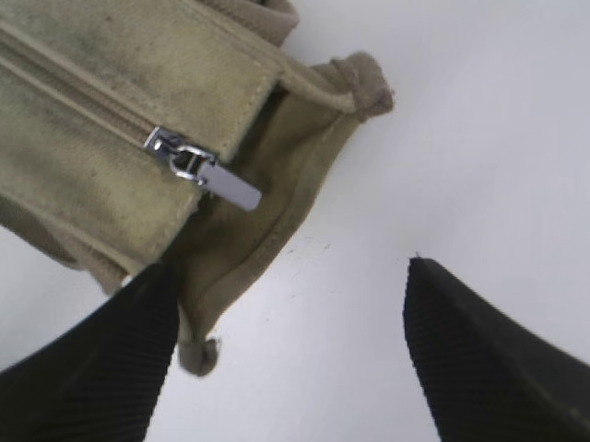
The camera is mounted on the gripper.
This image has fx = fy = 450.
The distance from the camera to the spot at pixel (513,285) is 0.318 m.
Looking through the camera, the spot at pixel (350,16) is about 0.300 m away.
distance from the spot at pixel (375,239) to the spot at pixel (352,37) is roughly 0.138 m
